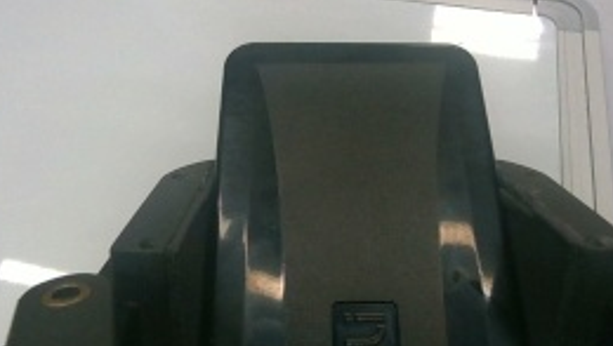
Point <501, 220> and the black eraser at pixel <357, 265> sit about 0.026m from each other.
From the viewpoint of this photo, the black eraser at pixel <357, 265> is 0.078m away.
In this image, the depth of point <474, 168> is roughly 0.087m.
